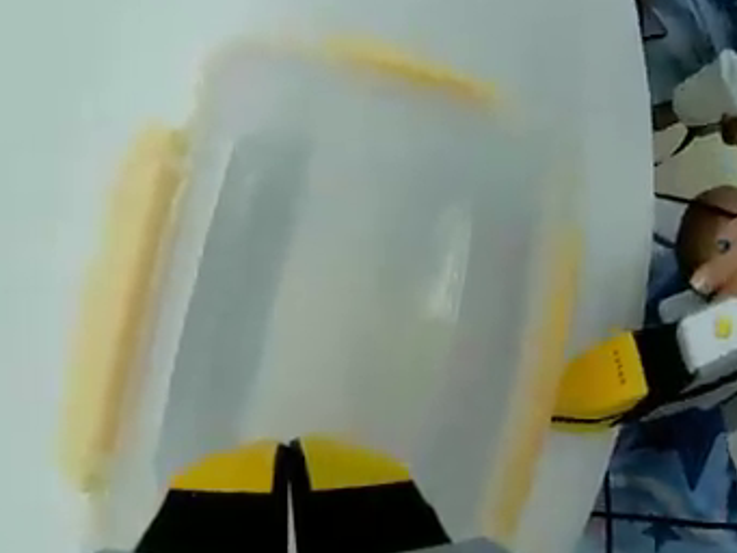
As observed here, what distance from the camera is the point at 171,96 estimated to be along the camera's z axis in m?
0.20

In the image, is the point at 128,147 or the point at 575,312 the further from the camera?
the point at 575,312

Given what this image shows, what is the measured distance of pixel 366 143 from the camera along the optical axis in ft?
0.71

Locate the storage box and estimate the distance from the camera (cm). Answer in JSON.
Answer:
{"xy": [333, 292], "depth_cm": 20.9}

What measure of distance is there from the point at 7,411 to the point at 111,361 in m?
0.07

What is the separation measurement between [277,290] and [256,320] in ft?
0.06

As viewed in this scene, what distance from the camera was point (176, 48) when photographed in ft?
0.65

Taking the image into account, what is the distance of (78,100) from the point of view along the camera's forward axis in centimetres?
18.6

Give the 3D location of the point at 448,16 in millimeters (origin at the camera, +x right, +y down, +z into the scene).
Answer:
(53, -149, 234)

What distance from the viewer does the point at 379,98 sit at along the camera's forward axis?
0.723ft

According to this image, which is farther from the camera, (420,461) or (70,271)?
(420,461)

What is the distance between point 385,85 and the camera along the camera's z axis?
8.73 inches

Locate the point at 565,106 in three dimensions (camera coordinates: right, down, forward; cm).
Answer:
(12.4, -9.8, 24.7)

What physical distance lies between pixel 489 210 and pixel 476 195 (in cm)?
1.0

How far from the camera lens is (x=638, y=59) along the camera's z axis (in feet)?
0.89

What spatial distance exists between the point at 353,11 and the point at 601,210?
7.25 inches

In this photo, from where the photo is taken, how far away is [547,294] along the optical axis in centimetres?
23.4

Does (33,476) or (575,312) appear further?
(575,312)
